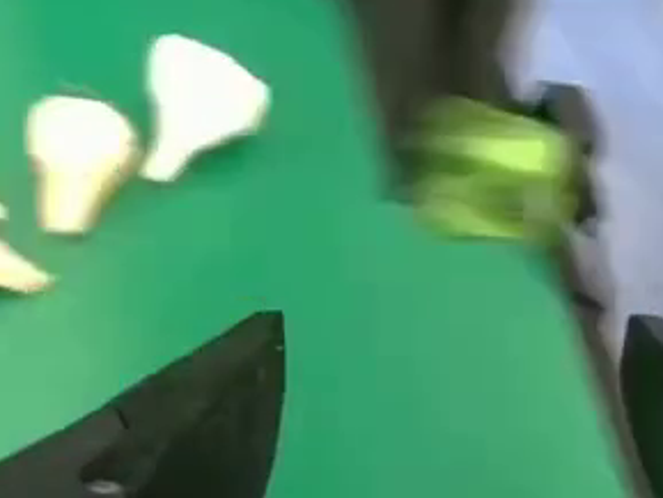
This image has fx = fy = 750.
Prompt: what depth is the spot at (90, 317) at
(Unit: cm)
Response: The spot at (90, 317) sits about 34.4 cm away.

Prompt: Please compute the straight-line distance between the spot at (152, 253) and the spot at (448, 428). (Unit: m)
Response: I'd say 0.165 m.

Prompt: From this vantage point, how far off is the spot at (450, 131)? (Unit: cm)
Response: About 12.2 cm.

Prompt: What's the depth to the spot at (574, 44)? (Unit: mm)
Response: Its depth is about 1814 mm.

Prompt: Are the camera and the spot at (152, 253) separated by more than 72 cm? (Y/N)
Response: N.

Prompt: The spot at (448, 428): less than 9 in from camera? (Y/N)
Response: N.

